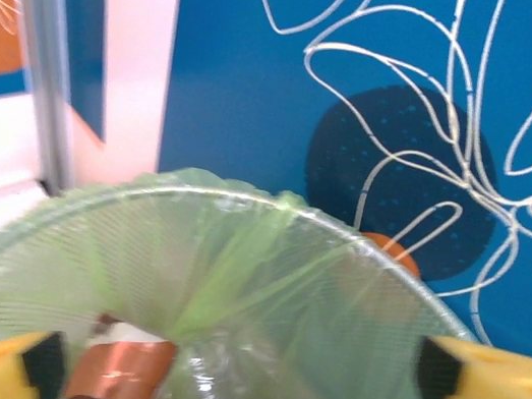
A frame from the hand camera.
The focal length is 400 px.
> Holding the gripper in place, does the brown-labelled bottle @ (120, 374) have to shift left to align with it horizontally?
No.
> With respect to the brown-labelled bottle @ (120, 374), is the green liner @ (217, 262) on the right or the left as seen in the photo?
Right.
> In the frame, which way do you look from the brown-labelled bottle @ (120, 374) to find the green liner @ (217, 262): down or up?
Up.
